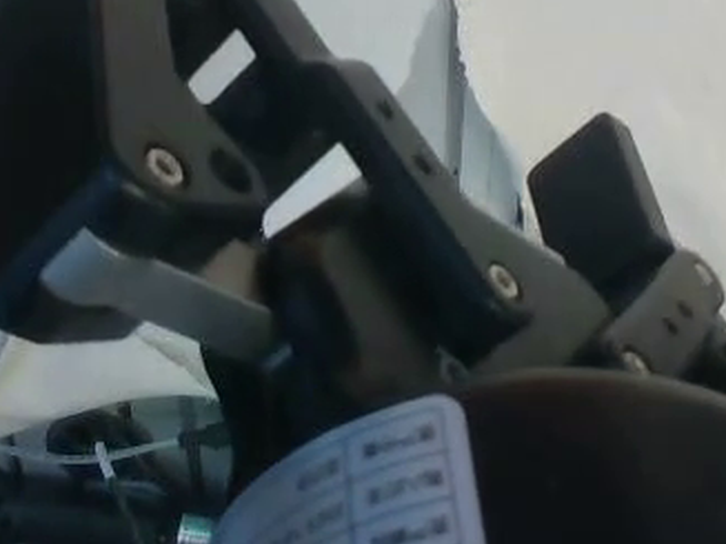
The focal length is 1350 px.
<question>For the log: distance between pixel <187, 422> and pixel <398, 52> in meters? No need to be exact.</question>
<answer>0.30</answer>
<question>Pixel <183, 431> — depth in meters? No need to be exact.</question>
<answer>0.84</answer>
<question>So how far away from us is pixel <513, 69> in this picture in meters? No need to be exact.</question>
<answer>0.67</answer>
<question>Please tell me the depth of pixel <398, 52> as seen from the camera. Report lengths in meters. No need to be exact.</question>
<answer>0.66</answer>
